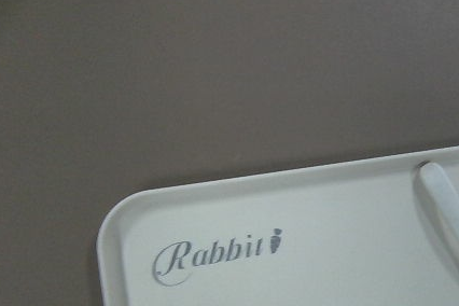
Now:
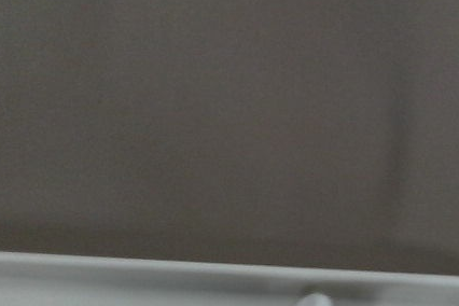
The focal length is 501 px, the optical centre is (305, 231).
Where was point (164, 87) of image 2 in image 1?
[345, 86]
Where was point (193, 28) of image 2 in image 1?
[351, 58]
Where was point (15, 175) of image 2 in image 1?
[289, 136]
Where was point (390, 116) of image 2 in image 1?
[440, 83]
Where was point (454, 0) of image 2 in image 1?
[454, 30]
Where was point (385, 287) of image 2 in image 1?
[457, 153]
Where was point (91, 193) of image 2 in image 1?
[324, 138]
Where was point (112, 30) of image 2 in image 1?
[317, 64]
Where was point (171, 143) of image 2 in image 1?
[354, 110]
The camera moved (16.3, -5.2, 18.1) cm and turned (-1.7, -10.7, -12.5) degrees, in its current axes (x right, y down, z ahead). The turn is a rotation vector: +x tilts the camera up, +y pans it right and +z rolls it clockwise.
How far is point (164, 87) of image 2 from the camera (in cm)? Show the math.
Same point in image 1: (345, 86)
Lens distortion: small
With the camera's turn undone = (345, 86) rotated by (1.7, 10.7, 12.5) degrees = (476, 87)
Disparity in x = 476 - 164 = 312 px
Pixels from centre = 476 - 305 = 171 px
Depth = (focal length * move right - pixels from centre * move ahead) / disparity = (501 * 16.3 - 171 * 18.1) / 312 = (8166.3 - 3095.1) / 312 = 5071.2 / 312 = 16.3 cm
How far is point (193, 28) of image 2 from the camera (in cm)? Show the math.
Same point in image 1: (351, 58)
Lens distortion: small
With the camera's turn undone = (351, 58) rotated by (1.7, 10.7, 12.5) degrees = (489, 59)
Disparity in x = 489 - 193 = 296 px
Pixels from centre = 489 - 305 = 184 px
Depth = (focal length * move right - pixels from centre * move ahead) / disparity = (501 * 16.3 - 184 * 18.1) / 296 = (8166.3 - 3330.4) / 296 = 4835.9 / 296 = 16.3 cm
